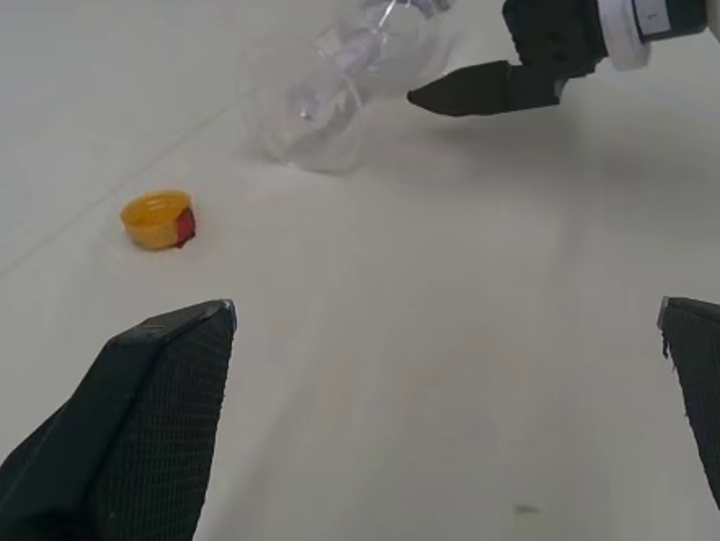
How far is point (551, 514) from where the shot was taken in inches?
7.01

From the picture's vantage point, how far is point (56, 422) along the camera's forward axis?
67mm

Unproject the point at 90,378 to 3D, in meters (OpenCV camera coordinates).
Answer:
(-0.030, 0.012, 0.073)

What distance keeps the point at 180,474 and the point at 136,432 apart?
1.3 centimetres

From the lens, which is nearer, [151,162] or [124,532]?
[124,532]

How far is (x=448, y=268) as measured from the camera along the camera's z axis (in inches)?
10.31

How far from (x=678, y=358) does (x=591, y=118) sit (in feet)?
0.91

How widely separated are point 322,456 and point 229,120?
0.23 meters

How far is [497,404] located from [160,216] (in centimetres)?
16.0

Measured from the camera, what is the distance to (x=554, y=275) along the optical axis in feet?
0.84

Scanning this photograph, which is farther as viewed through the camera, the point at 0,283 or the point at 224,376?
the point at 0,283

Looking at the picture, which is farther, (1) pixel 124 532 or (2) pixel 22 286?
(2) pixel 22 286

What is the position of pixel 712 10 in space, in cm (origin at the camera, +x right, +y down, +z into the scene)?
(12.6, -9.3, 21.9)

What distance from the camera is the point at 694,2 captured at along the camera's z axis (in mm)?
221

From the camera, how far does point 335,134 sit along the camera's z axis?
12.03 inches

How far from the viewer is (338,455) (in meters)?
0.20

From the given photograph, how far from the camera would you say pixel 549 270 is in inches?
10.12
